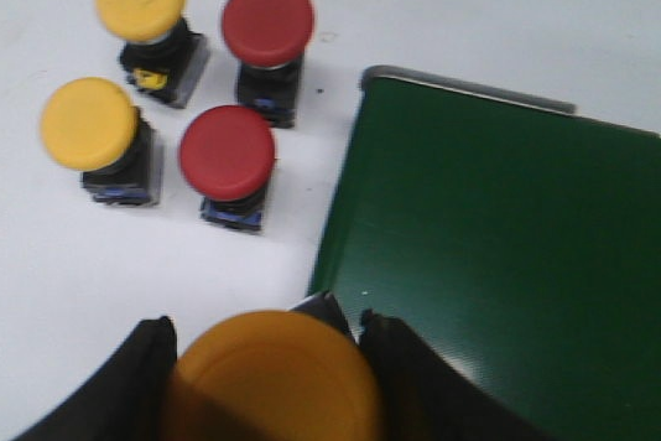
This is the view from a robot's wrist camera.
> Would a 2 cm slot accommodate the yellow button at 89,117 widthwise?
no
> From where this photo was taken, how far away is the red button at 269,15? Measure in centimetres. Roughly is fine.
Roughly 25 cm.
> How far would I have to move to get from the red button at 269,15 to the yellow button at 89,117 in a straight line? Measure in centimetres. Roughly is fine.
Close to 8 cm.
